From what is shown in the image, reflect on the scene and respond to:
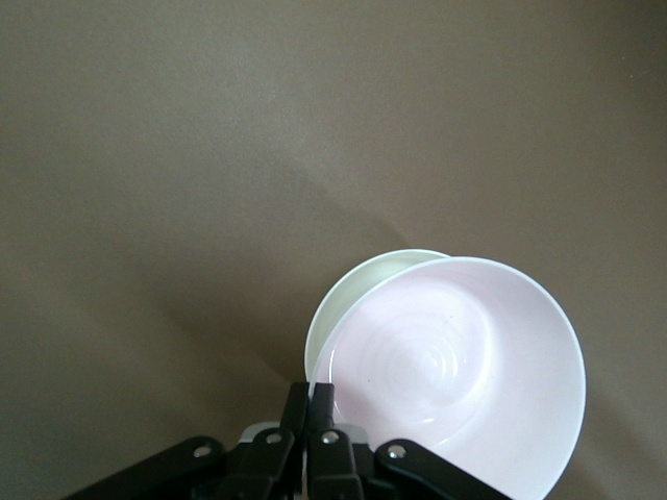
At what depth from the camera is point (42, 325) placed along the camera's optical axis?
9.16 inches

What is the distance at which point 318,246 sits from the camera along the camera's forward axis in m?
0.25

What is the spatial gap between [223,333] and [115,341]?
63 mm

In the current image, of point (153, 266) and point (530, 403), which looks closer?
point (530, 403)

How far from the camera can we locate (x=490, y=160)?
26.7cm

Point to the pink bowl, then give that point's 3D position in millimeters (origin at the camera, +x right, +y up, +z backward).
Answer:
[458,375], at (61, -61, -202)

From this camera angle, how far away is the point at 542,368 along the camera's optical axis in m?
0.18

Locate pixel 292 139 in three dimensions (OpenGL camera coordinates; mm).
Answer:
(-27, 70, -245)

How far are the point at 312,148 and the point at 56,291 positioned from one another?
0.562ft

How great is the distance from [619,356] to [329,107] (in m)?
0.28

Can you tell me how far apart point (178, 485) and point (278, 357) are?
159 millimetres

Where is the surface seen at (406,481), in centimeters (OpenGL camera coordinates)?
(1.7, -5.6, -9.9)

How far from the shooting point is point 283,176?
0.25 meters

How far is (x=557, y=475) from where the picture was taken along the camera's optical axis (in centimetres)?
15.9

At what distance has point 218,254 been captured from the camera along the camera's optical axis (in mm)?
245

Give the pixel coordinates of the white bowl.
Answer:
(348,297)

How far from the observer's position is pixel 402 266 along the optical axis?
0.828 feet

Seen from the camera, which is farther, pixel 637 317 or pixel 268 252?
pixel 637 317

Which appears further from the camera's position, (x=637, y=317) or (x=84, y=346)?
(x=637, y=317)
